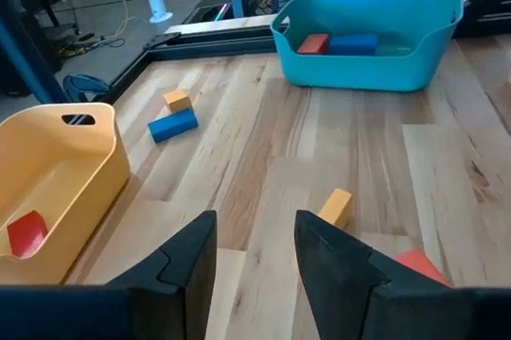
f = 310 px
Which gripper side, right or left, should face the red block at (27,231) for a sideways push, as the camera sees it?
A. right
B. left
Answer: B. left
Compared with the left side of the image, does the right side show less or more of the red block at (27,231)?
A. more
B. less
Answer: B. less
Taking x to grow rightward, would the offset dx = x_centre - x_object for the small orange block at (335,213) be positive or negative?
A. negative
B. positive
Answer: A. negative
